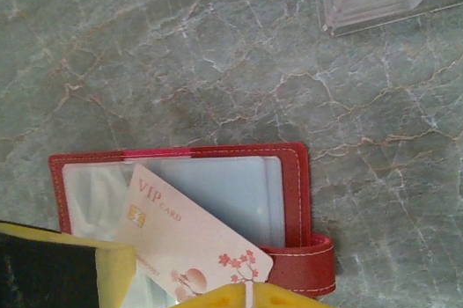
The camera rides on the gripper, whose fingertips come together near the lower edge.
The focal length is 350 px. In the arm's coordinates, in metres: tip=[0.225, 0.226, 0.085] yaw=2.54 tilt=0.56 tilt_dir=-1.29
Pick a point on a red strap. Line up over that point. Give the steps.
Red strap: pixel (302, 270)
Spot straight below the gripper: (313, 234)
Error right in the image ≈ -0.002 m
Error up in the image ≈ -0.012 m
Image right, in the arm's axes = (cos(yaw), sin(yaw)) = (cos(2.54), sin(2.54)) = (-0.824, 0.566)
Image up, in the arm's axes = (-sin(yaw), cos(yaw)) = (-0.566, -0.824)
Move = error right · image right + error up · image up = -0.002 · (-0.824, 0.566) + (-0.012) · (-0.566, -0.824) = (0.008, 0.009) m
Target = tip + move = (0.225, 0.226) + (0.008, 0.009) = (0.233, 0.235) m
Distance to move = √(0.008² + 0.009²) = 0.012 m
Lined up to begin with (within 0.02 m)? 0.012 < 0.02, so yes
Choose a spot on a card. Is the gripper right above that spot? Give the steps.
Card: pixel (193, 254)
Spot straight below the gripper: (313, 234)
Error right in the image ≈ -0.055 m
Error up in the image ≈ -0.014 m
Image right, in the arm's axes = (cos(yaw), sin(yaw)) = (cos(2.54), sin(2.54)) = (-0.824, 0.566)
Image up, in the arm's axes = (-sin(yaw), cos(yaw)) = (-0.566, -0.824)
Move = error right · image right + error up · image up = -0.055 · (-0.824, 0.566) + (-0.014) · (-0.566, -0.824) = (0.053, -0.020) m
Target = tip + move = (0.225, 0.226) + (0.053, -0.020) = (0.278, 0.206) m
Distance to move = √(0.053² + (-0.020)²) = 0.057 m
Lined up (within 0.02 m)? 0.057 ≥ 0.02, so no
